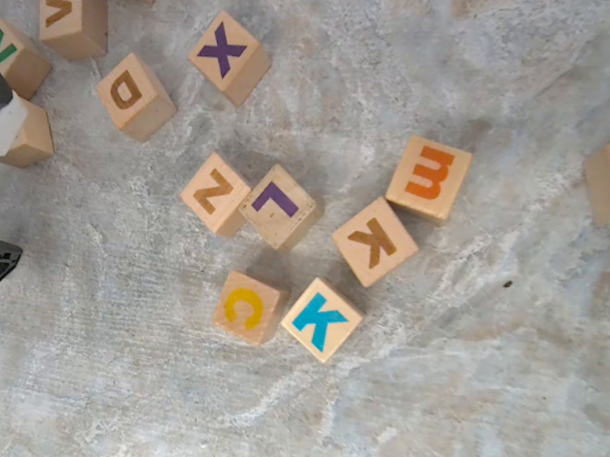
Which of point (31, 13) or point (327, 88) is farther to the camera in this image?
point (31, 13)

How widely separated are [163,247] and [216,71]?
9.9 cm

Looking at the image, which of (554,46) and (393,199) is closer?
(393,199)

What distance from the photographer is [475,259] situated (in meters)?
0.287

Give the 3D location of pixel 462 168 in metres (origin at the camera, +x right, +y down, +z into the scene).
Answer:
(0.068, -0.023, 0.263)

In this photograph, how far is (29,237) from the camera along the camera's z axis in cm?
33.4

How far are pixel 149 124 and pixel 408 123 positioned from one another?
0.145 metres

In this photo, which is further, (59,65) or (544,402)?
(59,65)

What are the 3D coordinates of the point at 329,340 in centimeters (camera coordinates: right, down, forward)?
(1.0, 5.2, 26.5)

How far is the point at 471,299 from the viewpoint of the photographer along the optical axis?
0.285 metres

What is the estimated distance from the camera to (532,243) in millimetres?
283

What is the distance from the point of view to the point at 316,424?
0.956 feet

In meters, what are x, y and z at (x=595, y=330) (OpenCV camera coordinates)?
(0.133, 0.047, 0.275)

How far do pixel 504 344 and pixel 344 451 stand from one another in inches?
3.79

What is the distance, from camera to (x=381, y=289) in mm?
293

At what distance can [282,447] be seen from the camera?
293mm

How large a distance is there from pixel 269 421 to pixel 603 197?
0.621 ft

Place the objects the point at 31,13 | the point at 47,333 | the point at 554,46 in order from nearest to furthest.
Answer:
the point at 554,46, the point at 47,333, the point at 31,13

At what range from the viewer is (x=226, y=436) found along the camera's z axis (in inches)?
11.76

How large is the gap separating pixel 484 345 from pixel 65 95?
287mm

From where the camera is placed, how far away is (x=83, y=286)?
12.73 inches

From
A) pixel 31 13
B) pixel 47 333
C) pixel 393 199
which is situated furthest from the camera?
pixel 31 13

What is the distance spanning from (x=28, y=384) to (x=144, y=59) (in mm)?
213
